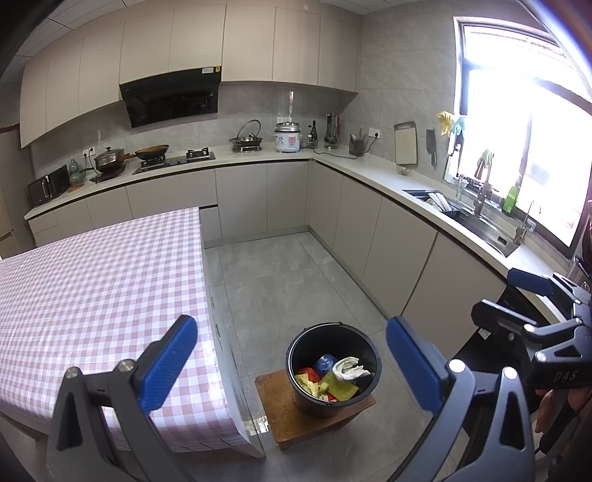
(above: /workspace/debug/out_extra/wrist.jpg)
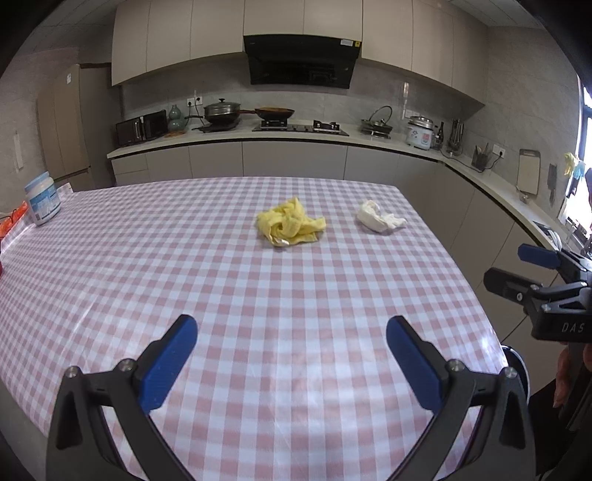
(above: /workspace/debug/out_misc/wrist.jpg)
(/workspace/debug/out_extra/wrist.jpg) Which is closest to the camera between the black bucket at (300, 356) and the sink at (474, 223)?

The black bucket.

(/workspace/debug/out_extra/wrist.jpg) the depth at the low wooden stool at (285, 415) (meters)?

About 0.562 m.

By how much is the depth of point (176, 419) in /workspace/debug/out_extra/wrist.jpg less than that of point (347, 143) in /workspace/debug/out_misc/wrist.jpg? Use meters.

1.267 m.

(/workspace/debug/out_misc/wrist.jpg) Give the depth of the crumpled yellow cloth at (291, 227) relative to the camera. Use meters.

About 0.329 m.

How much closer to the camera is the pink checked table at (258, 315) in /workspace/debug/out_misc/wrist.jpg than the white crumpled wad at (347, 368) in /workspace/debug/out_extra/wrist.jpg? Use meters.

0.299 m.

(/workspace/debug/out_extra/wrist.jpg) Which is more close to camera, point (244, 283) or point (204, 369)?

Point (204, 369).

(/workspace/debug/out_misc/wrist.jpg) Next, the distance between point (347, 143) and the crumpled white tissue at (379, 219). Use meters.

About 1.347 m.

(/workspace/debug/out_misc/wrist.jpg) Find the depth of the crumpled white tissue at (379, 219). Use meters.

About 0.372 m.

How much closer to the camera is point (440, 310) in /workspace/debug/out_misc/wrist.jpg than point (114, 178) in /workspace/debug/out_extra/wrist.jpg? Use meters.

1.147 m.

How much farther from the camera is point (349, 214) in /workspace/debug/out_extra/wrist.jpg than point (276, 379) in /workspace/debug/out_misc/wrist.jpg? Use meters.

1.375 m.

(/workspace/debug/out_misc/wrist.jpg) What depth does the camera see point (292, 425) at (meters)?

About 0.156 m.

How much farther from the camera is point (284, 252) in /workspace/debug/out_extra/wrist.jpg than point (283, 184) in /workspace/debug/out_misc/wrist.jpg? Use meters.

1.477 m.

